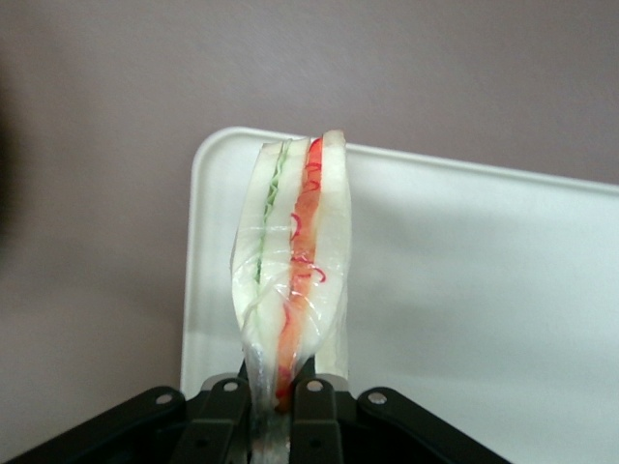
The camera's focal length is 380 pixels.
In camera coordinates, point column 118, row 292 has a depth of 30.1 centimetres.
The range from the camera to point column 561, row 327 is 27.7 centimetres.
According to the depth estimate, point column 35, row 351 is 32.3 centimetres from the camera.
